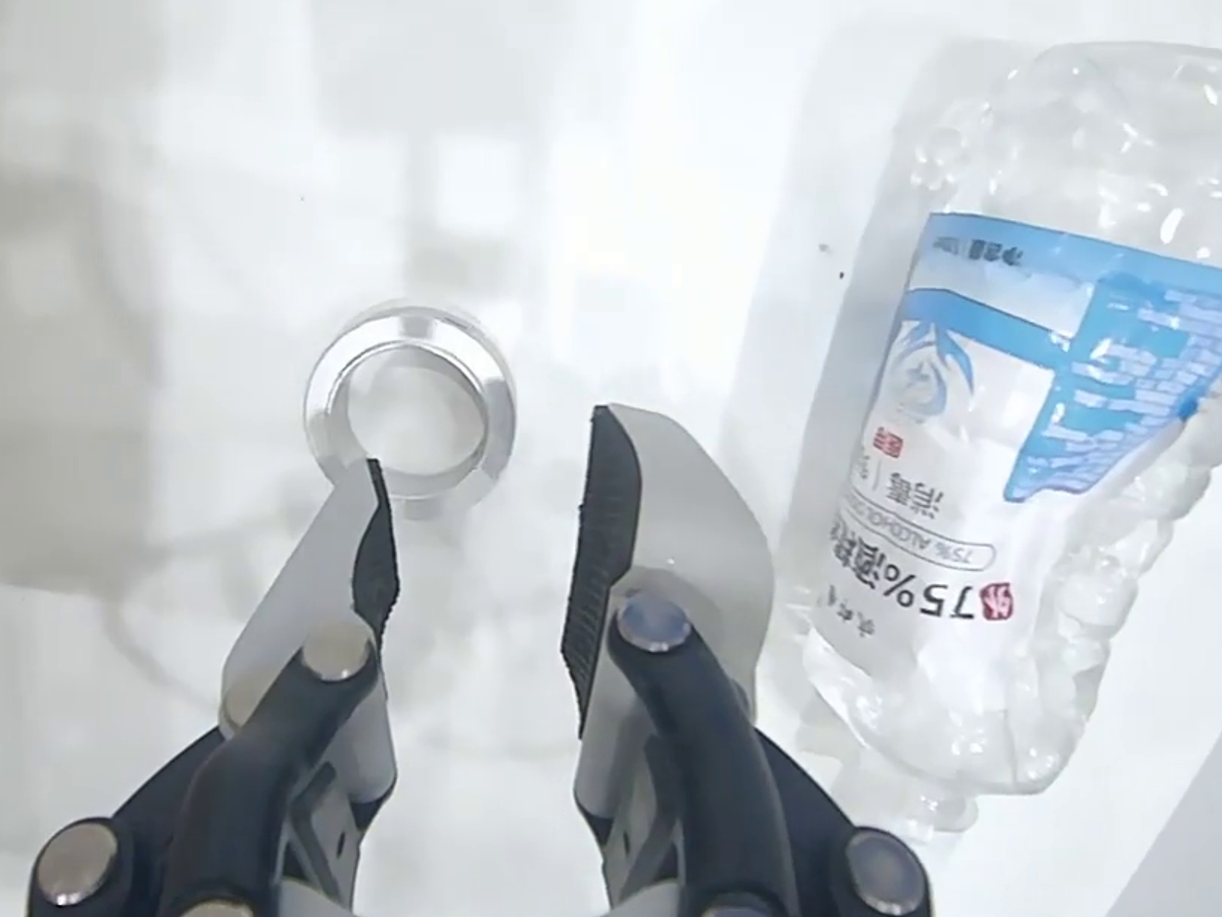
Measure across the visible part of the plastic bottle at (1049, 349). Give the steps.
True size ≈ 13.8 cm
Edge pixels: (843, 716), (1217, 54)
Size in the image = sqrt((1217 - 843)^2 + (716 - 54)^2) = 760 px
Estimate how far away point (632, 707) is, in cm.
8.0
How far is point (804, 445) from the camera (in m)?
0.18
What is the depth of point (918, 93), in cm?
15.2
